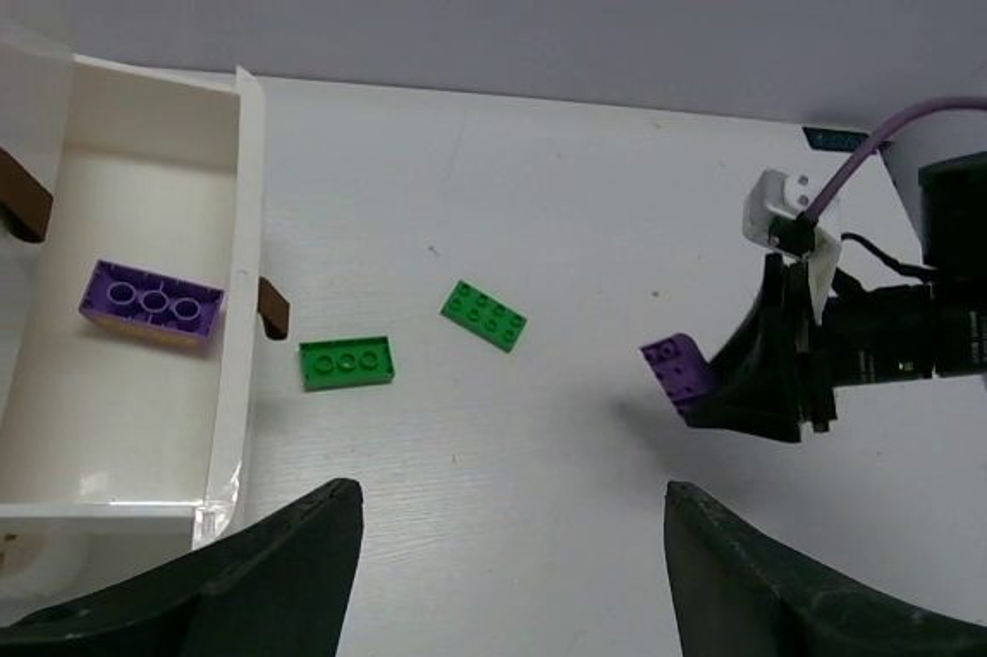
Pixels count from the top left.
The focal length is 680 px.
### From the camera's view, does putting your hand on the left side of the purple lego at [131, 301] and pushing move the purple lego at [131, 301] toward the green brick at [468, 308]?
Yes.

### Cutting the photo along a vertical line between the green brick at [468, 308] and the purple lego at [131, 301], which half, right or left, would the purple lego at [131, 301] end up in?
Left.

